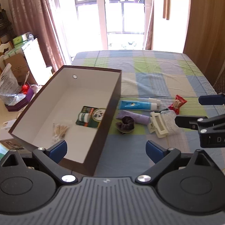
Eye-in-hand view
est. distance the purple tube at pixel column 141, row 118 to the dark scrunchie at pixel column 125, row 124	3 inches.
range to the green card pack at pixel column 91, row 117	18 inches.
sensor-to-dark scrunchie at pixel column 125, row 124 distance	15 inches.
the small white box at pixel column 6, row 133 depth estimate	20 inches.
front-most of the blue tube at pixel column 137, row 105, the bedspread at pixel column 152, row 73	The blue tube.
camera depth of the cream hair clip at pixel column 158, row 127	15 inches.
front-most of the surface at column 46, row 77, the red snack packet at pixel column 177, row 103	The red snack packet at pixel column 177, row 103.
